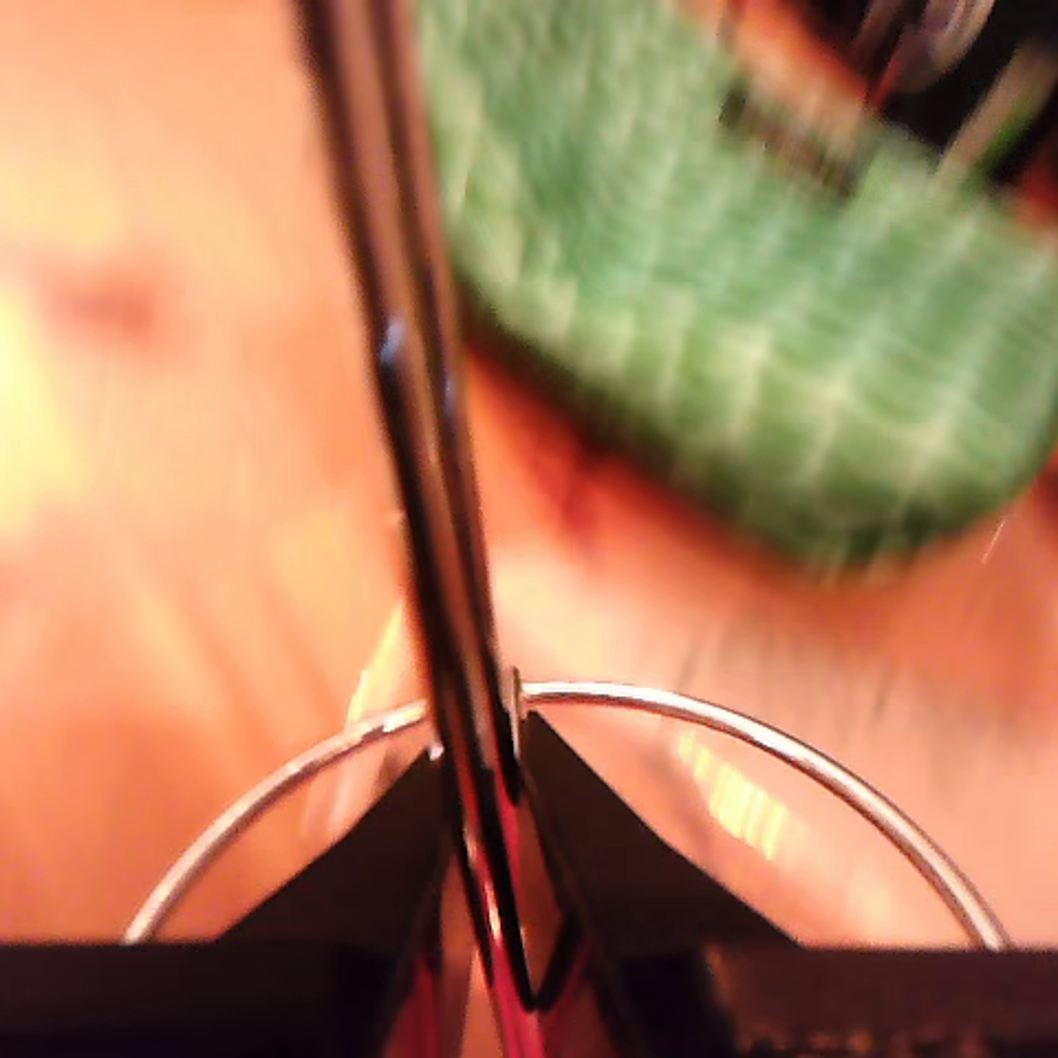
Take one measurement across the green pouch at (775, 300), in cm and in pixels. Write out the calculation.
Real size ≈ 17.5 cm
Edges: (423, 71), (1034, 470)
Size in pixels = √((1034 − 423)² + (470 − 71)²) = 730 px
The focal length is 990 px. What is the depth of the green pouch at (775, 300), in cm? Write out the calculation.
Distance = focal length × real size / size in pixels = 990 × 17.5 / 730 = 23.7 cm
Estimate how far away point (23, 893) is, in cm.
19.4
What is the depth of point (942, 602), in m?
0.27
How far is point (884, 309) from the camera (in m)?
0.26
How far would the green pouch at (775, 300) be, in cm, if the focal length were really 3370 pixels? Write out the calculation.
Distance = focal length × real size / size in pixels = 3370 × 17.5 / 730 = 80.8 cm
